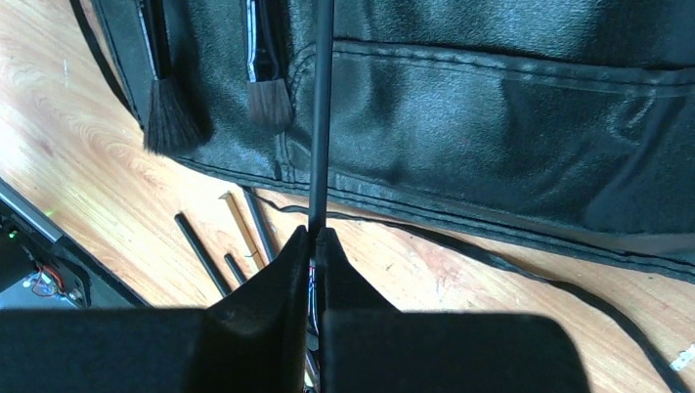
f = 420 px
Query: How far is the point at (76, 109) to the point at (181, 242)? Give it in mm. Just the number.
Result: 115
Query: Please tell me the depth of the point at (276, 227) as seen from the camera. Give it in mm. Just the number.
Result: 235
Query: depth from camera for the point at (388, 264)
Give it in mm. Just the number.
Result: 206
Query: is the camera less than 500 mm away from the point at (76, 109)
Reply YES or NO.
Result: YES
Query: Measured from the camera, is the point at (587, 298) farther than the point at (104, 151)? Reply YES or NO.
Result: NO
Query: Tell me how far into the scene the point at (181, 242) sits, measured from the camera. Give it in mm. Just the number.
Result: 300
